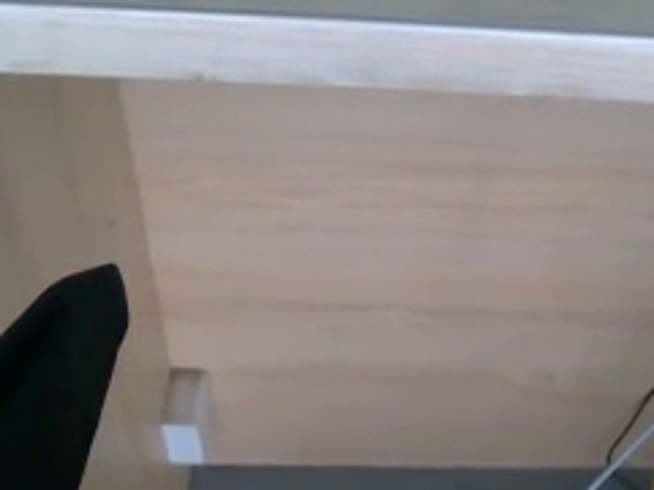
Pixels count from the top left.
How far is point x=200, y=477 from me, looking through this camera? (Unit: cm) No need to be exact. Roughly 121 centimeters
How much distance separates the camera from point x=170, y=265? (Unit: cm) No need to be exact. Roughly 97 centimeters
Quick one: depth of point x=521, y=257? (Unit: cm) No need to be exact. Roughly 95 centimeters
